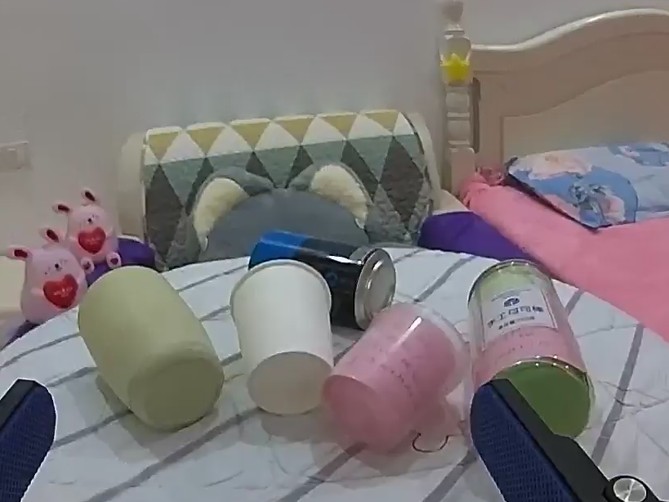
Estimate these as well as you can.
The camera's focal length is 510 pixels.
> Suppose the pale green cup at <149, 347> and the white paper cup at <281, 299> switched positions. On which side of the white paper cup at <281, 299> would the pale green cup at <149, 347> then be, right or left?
right
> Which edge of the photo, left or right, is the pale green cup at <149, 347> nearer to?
left
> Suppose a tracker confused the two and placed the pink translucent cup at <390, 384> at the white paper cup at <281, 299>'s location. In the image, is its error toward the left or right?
left
